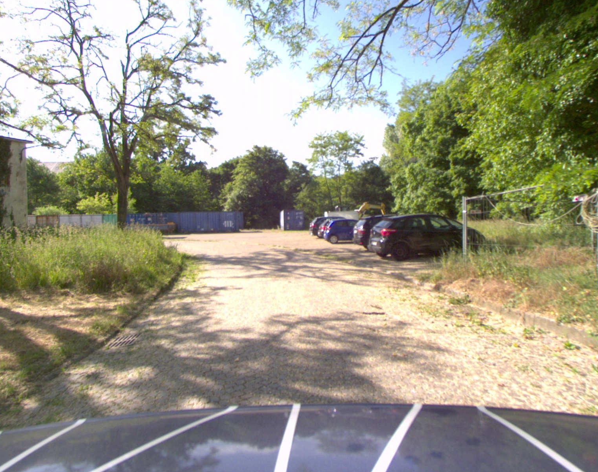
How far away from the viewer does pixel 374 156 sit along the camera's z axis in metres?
57.0

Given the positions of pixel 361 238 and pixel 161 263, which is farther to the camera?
pixel 361 238

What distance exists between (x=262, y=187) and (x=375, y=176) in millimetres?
18505

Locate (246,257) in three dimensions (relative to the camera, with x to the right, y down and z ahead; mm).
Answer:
(-2388, 966, 16211)

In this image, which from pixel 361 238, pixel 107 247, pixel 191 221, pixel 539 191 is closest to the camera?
pixel 539 191

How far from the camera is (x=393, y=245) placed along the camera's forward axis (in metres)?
12.9

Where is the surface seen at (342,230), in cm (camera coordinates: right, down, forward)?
(261, -35, 2145)

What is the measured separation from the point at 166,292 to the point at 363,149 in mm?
51464

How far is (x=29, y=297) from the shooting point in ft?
25.3

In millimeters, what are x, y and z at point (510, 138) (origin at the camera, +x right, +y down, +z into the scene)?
(9451, -4353, 15949)

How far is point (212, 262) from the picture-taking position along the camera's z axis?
14869 millimetres

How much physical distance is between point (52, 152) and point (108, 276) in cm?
578

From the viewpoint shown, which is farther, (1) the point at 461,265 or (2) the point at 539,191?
(1) the point at 461,265

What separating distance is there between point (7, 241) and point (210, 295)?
6.35 m

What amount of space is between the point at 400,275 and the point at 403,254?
291cm

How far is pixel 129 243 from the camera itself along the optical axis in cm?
1329

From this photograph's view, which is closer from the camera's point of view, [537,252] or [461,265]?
[461,265]

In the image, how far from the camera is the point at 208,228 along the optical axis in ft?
142

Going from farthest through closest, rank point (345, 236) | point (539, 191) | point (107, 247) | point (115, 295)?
point (345, 236) > point (107, 247) > point (115, 295) > point (539, 191)

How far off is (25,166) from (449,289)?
802 inches

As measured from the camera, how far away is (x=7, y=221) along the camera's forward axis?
16712mm

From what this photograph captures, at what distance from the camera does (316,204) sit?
71.4 meters

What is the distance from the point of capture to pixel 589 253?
29.2 ft
